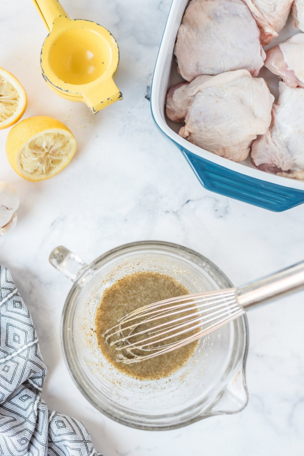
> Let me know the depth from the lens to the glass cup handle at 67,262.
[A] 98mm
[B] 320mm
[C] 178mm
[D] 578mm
D
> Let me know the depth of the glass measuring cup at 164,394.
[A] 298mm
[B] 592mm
B
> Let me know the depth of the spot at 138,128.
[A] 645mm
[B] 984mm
A
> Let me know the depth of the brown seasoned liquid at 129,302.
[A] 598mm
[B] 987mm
A
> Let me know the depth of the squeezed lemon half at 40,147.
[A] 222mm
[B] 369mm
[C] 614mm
C
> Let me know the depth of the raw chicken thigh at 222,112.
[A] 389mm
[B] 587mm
B
